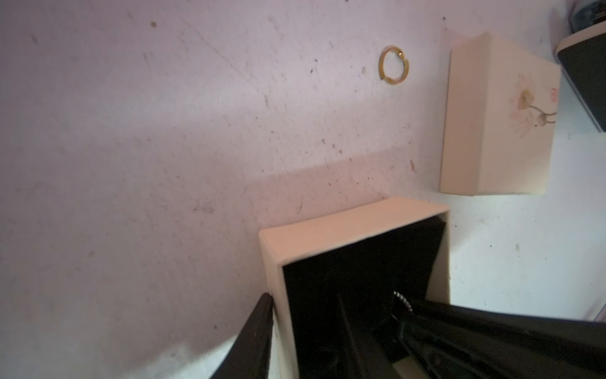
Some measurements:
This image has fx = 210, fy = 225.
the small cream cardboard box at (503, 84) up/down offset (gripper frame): Up 8.2 cm.
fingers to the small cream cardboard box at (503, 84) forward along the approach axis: 7.4 cm.
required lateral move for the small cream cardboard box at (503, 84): Right.
